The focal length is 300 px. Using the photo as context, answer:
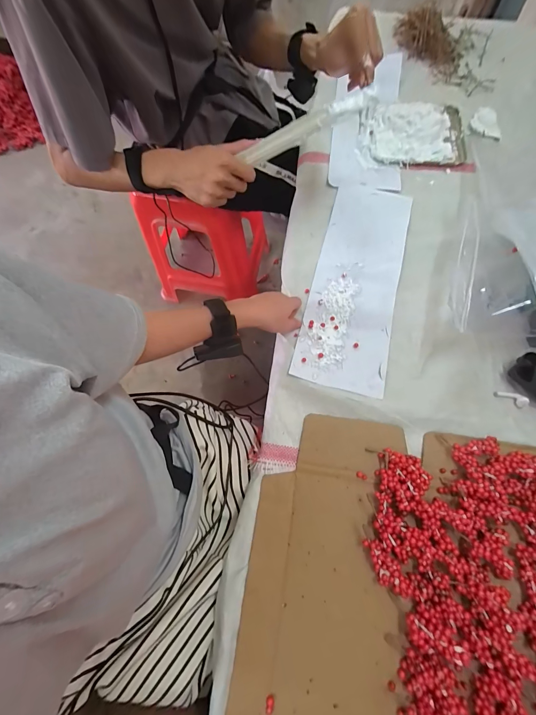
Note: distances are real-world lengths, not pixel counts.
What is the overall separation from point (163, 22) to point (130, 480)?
25.65 inches

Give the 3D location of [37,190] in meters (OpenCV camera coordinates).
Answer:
(-1.207, -0.871, 1.565)

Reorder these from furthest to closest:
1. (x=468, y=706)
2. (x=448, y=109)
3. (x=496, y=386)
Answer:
(x=448, y=109), (x=496, y=386), (x=468, y=706)

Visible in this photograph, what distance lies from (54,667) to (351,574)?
0.31 metres

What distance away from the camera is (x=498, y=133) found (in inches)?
24.85

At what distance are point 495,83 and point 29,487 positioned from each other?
1108mm

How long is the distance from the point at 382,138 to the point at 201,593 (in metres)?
0.88

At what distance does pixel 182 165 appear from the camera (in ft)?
1.43

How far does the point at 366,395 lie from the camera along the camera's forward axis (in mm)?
448

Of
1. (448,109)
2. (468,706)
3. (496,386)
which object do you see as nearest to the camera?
(468,706)

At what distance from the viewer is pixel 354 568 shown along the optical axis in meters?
0.37

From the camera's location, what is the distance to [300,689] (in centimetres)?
33.6

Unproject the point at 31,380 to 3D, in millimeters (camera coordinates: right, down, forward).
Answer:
(-121, 12, 153)

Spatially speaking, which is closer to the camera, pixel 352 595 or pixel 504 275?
pixel 352 595

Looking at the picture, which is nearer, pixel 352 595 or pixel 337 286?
pixel 352 595

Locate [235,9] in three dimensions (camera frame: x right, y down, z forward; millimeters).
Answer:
(-67, -705, 606)

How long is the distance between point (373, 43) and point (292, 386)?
0.49 metres

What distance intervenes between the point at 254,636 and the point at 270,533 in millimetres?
108

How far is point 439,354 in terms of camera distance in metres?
0.48

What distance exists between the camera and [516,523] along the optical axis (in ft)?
1.27

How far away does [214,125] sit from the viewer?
60.9 centimetres

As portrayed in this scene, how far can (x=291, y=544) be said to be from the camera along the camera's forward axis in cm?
38.7

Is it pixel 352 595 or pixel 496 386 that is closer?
pixel 352 595
